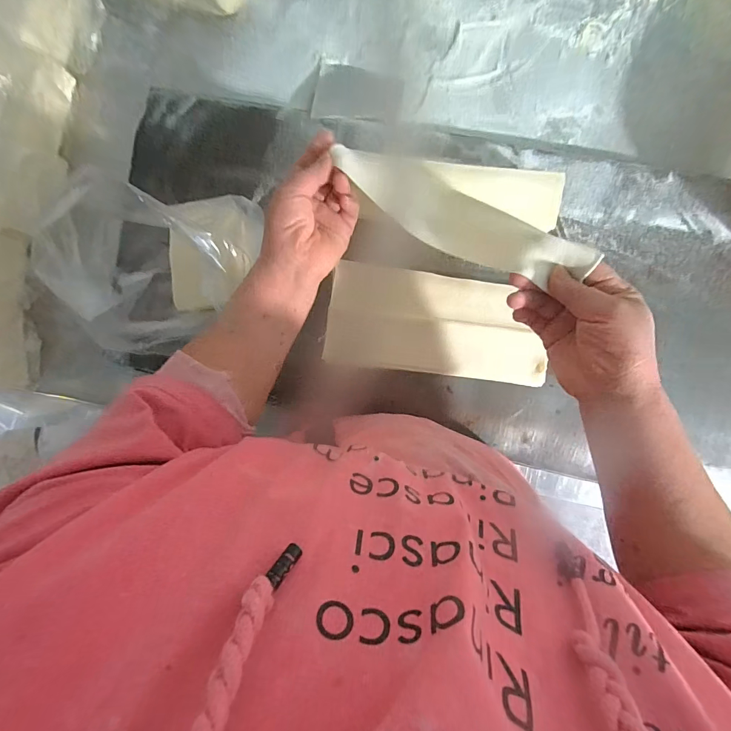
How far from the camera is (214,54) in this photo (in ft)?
1.654

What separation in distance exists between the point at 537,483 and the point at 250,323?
0.411 meters

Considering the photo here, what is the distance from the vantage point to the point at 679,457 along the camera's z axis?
272mm

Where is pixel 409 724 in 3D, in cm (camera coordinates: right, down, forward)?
(1.3, 10.4, 11.2)

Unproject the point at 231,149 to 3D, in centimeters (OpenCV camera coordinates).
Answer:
(-16.8, -27.2, 48.5)

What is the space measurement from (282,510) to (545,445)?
0.384m

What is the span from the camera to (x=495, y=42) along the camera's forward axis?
1.516 feet

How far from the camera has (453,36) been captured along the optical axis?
0.467 metres

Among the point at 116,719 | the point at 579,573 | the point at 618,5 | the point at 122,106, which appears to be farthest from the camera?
the point at 122,106

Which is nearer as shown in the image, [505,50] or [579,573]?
[579,573]

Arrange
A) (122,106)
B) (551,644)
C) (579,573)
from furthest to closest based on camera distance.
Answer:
(122,106) → (579,573) → (551,644)

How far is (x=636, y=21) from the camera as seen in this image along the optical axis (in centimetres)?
44.3

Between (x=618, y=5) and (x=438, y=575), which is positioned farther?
(x=618, y=5)

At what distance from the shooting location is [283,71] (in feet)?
1.606

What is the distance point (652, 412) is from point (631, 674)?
0.176 m

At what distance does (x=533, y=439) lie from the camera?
1.548 feet

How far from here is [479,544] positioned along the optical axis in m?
0.208

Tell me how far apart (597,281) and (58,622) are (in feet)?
1.199

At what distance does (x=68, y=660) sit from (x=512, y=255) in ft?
1.124

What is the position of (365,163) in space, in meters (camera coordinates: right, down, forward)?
(0.000, -0.191, 0.365)

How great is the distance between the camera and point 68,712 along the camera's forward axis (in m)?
0.118

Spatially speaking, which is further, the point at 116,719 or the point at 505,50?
the point at 505,50

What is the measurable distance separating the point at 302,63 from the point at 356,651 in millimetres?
603
